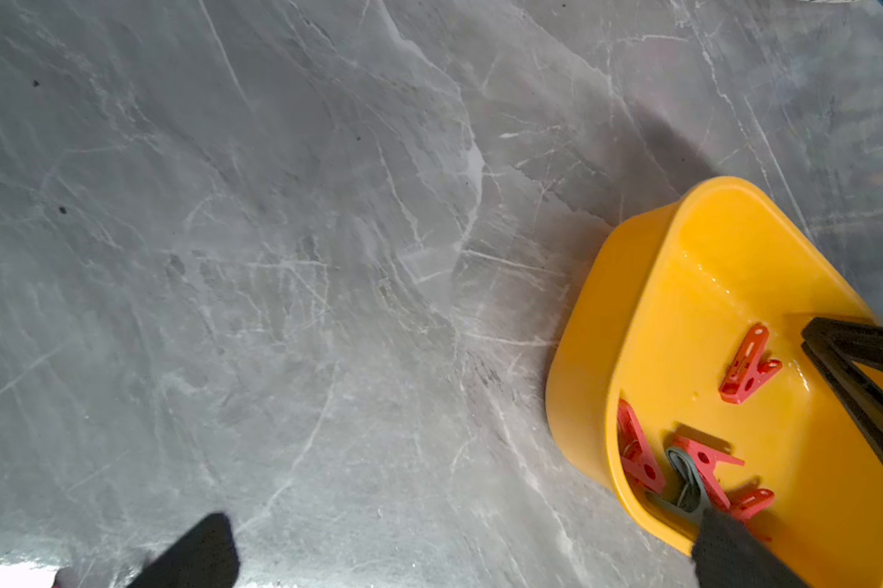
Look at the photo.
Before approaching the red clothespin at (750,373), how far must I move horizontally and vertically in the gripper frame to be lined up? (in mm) right by 176 mm and down by 106 mm
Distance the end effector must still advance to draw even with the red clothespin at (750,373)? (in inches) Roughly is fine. 7 in
